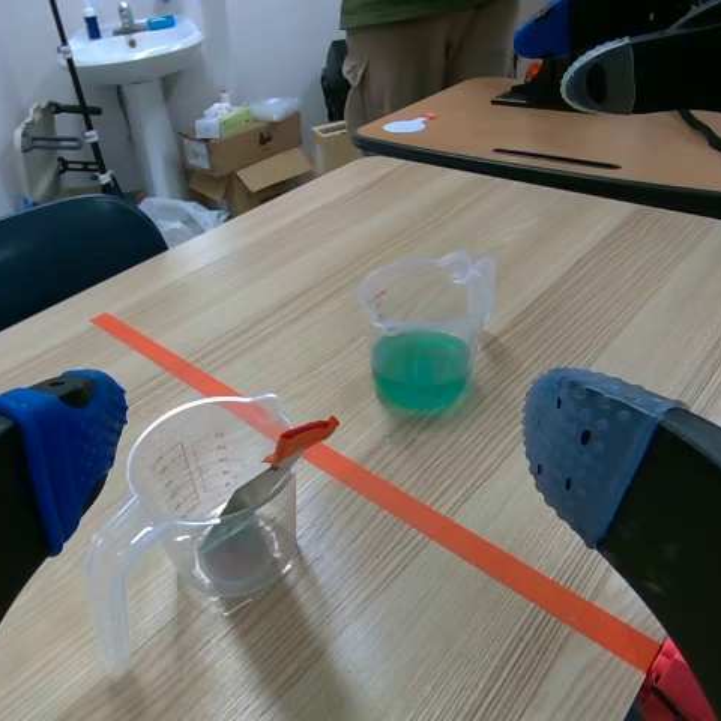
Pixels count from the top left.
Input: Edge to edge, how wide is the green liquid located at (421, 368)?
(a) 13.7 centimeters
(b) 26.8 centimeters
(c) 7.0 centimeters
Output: c
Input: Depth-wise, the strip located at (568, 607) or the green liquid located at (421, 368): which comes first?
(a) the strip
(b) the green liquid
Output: a
